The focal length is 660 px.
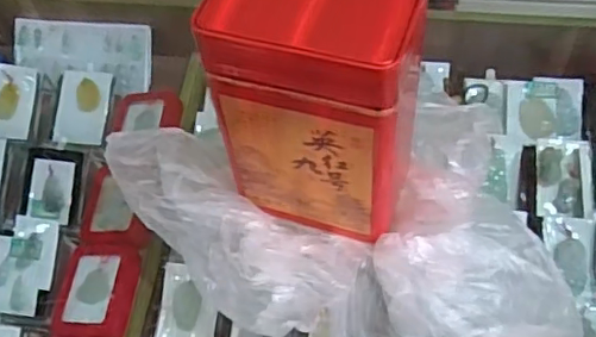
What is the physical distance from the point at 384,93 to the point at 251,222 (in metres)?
0.169

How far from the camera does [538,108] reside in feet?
2.201

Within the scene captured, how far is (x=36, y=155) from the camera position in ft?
2.216

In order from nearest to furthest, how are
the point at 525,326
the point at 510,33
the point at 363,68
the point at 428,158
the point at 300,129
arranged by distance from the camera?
1. the point at 363,68
2. the point at 300,129
3. the point at 525,326
4. the point at 428,158
5. the point at 510,33

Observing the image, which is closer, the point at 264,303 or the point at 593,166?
the point at 264,303

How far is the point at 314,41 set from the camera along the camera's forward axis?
1.240 ft

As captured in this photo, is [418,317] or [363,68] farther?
[418,317]

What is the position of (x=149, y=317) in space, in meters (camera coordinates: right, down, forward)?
(-0.137, 0.137, 0.618)

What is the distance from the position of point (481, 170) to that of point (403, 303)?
13.4 centimetres

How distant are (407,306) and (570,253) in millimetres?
209

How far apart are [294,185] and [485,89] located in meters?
0.296

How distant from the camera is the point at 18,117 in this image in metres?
0.721

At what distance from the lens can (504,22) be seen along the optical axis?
699mm

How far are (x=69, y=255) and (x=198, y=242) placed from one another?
0.206 metres

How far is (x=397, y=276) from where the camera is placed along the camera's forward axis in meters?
0.490

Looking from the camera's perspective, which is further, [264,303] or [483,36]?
[483,36]

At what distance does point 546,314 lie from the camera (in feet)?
1.576

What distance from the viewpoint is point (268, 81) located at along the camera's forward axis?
406 mm

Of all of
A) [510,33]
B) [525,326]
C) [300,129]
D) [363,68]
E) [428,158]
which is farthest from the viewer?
[510,33]

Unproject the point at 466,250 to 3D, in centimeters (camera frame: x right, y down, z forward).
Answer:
(12.3, 6.0, 48.6)

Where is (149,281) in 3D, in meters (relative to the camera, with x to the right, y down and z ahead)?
(-0.141, 0.107, 0.636)

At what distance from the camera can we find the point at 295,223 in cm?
54.4
